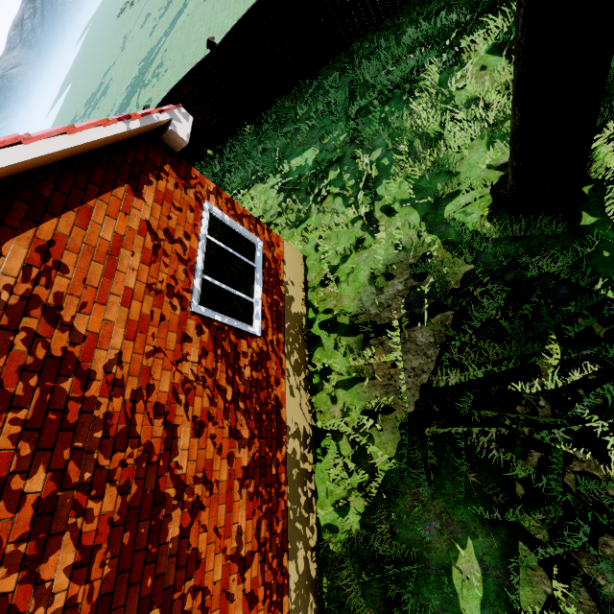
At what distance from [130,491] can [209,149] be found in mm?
12380

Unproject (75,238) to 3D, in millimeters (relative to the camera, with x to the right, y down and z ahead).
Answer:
(-2456, -727, 3254)

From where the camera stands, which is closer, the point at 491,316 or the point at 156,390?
the point at 156,390

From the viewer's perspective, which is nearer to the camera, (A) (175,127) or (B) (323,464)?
(A) (175,127)

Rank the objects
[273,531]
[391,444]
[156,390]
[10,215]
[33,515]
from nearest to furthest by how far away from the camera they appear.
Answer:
1. [33,515]
2. [10,215]
3. [156,390]
4. [273,531]
5. [391,444]

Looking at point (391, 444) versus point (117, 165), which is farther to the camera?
point (391, 444)

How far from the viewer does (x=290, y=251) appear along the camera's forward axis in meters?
7.00

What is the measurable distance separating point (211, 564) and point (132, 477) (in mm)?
1460

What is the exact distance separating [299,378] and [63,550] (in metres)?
3.95

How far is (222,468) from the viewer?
13.0 feet

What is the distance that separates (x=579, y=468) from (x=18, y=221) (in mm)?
6584

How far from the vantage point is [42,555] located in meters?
2.41

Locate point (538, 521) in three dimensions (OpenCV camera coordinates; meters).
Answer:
(2.79, 2.58, 3.69)

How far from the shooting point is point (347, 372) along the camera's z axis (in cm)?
560

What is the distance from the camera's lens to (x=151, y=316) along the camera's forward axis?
3.73 metres

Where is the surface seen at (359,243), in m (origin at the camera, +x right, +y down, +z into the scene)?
(1.13, -1.38, 6.63)

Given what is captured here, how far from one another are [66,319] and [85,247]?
834mm

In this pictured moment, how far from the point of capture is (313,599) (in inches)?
183

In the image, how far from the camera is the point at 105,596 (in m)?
2.66

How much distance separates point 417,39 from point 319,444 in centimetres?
979

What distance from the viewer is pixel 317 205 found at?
768cm

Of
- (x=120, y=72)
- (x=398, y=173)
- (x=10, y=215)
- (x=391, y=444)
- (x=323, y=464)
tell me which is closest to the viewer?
(x=10, y=215)

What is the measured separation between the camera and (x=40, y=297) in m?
2.86
